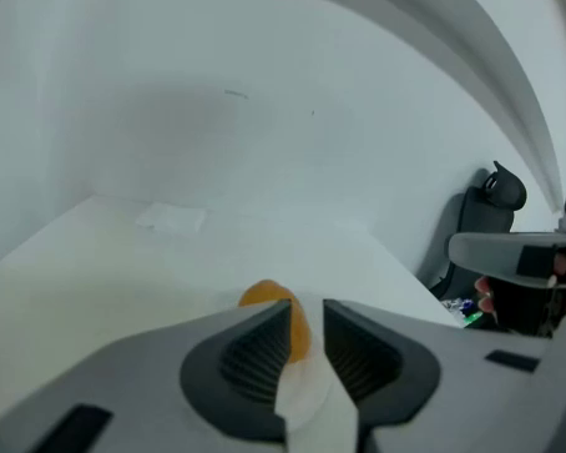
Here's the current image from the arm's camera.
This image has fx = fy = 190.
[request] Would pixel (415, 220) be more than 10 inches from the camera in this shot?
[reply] Yes
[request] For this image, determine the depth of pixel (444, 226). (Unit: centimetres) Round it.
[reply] 61 centimetres
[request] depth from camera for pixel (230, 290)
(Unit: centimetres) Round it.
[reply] 28 centimetres
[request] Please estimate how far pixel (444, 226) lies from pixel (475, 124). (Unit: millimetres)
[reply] 429 millimetres
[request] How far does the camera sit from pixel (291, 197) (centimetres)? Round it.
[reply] 47 centimetres
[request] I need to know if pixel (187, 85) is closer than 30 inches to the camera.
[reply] Yes
